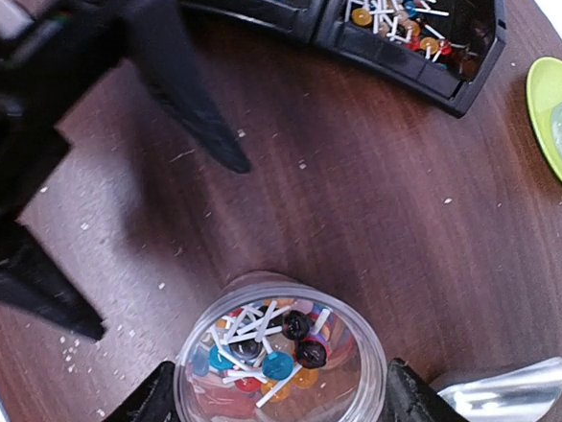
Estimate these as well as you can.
What's the camera's distance to the point at x=142, y=106? Tell me briefly. Answer: 21.9 centimetres.
Not the pixel distance, the real one: how far is the point at x=441, y=46 from the point at x=142, y=106? Tell me briefly. Answer: The distance is about 24.8 centimetres.
From the camera's point of view, is the point at x=441, y=46 more than 9.6 centimetres away? Answer yes or no. Answer: yes
Roughly how far is the point at x=356, y=128 from the point at x=105, y=156 in the actual scene? Tell me briefly. Answer: 18.5 centimetres or so.
Could you estimate how far the point at x=356, y=128 is from the camera? Tell me briefly. Answer: 22.5 centimetres or so.
depth of the point at x=261, y=159
Tell me briefly. Answer: Estimated at 21.8 centimetres.
How far into the scene is the point at x=105, y=156, counting from the camera? Tell me briefly. Answer: Somewhere near 21.2 centimetres.
Where along the depth axis is the point at x=474, y=163, counting from the camera? Tell me briefly. Answer: It's about 22.8 centimetres away.
